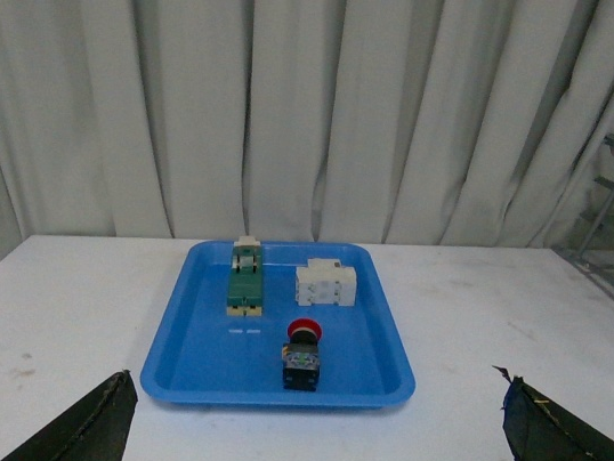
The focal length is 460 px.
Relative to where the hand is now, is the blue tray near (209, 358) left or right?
left
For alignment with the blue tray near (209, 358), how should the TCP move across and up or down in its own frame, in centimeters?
left 7.6 cm, down 25.6 cm
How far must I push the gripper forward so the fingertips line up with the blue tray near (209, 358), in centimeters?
about 31.4 cm
